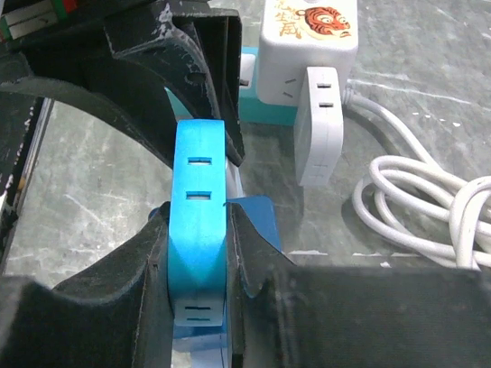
the teal power strip near column 257, row 112 left or right of hand - Right
gripper advance to level with the white cube socket near column 308, row 39 - 11.3 cm
L/R offset to the white cube socket near column 308, row 39 - Right by 5.4 cm
